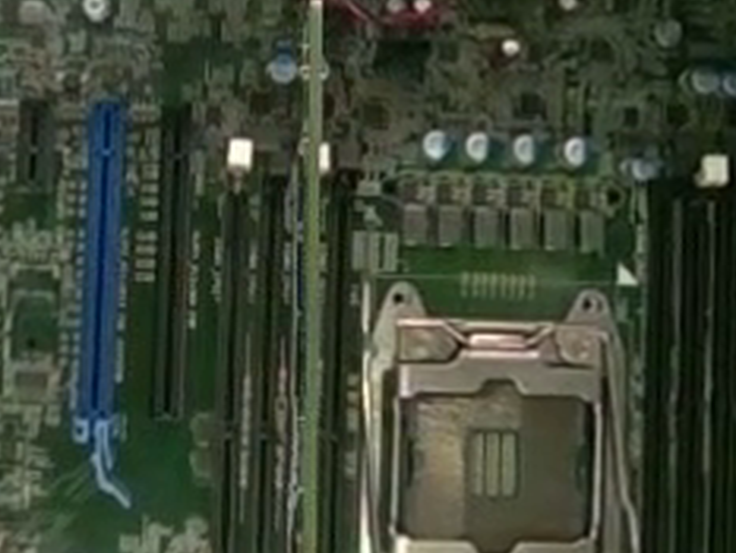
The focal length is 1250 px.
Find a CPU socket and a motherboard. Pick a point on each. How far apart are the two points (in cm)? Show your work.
CPU socket: at (494, 504), depth ~ 35.8 cm
Motherboard: at (45, 450), depth ~ 35.8 cm
Offset in the image plane ~ 13.0 cm
Depth offset = 35.8 - 35.8 = 0.0 cm
Straight-line distance = sqrt(offset in the image plane**2 + depth offset**2) = sqrt(13.0**2 + 0.0**2) = 13.0 cm
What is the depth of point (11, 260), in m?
0.361
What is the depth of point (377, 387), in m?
0.360
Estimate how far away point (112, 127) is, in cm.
35.9
